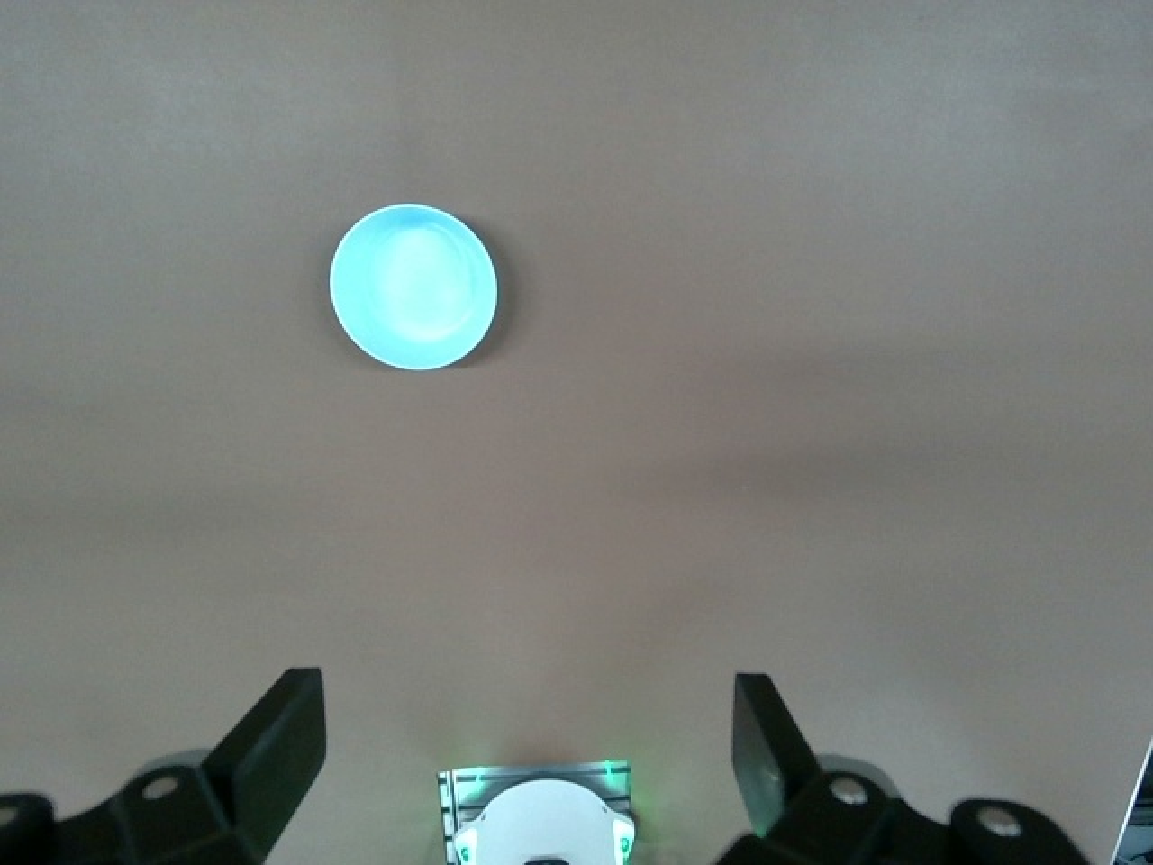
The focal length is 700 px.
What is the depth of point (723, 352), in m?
0.586
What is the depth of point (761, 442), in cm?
61.4
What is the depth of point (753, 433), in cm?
61.1
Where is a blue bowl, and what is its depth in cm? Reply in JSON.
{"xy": [413, 285], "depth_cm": 54.8}
